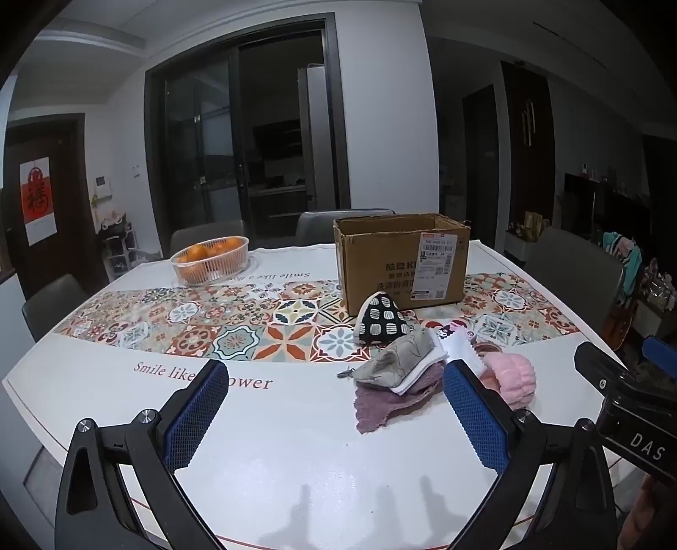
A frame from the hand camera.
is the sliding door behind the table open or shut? Partly open
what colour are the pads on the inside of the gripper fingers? Blue
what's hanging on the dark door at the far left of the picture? It's a red and white paper decoration with a Chinese character on it.
Find the real distance, not the image one, between the grey cloth located at <396, 361> and the purple rag located at <381, 406>. Give it in m. Format: JSON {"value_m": 0.06}
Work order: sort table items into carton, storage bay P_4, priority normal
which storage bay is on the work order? The work order gives storage bay P_4.
what is distance between the spot at <274, 448> and the spot at <334, 83>
Give it in m. Format: JSON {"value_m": 1.76}
Using depth, how far is the spot at <246, 156> from the spot at <119, 248> in m? Format: JSON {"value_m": 1.30}
Depth of the grey cloth located at <396, 361> from the viewer in m? Format: JSON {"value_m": 0.29}
